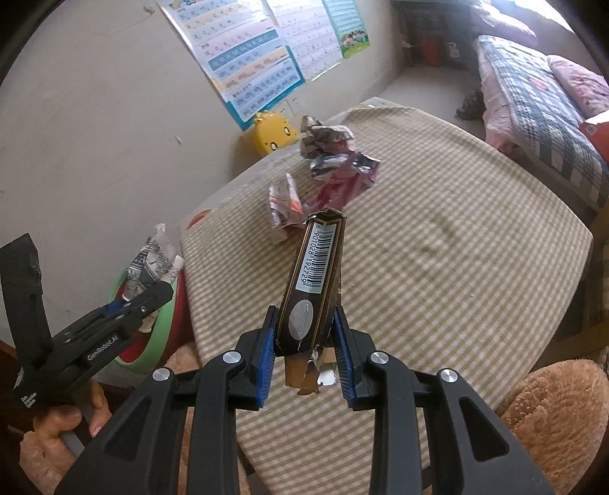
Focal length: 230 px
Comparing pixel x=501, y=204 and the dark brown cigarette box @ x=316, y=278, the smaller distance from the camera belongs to the dark brown cigarette box @ x=316, y=278.
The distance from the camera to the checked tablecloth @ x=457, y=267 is 215 millimeters.
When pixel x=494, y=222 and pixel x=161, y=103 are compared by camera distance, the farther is pixel x=161, y=103.
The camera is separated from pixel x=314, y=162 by 325 millimeters.
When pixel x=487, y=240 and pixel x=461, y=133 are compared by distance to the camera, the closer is pixel x=487, y=240.
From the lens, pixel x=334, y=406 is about 192 millimeters away.
